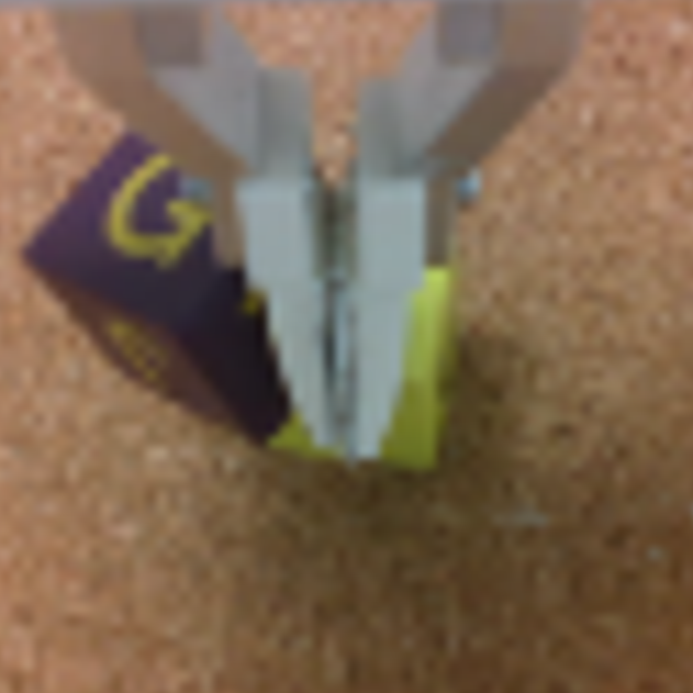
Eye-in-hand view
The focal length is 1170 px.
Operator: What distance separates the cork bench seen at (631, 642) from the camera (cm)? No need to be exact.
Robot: ~20 cm
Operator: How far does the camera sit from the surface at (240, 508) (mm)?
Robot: ~223 mm
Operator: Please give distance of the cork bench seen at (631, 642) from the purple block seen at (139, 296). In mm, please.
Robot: ~103 mm
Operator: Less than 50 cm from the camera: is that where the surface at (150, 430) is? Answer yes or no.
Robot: Yes
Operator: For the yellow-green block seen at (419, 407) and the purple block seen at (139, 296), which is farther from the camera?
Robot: The yellow-green block
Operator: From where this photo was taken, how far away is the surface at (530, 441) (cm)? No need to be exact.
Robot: ~22 cm
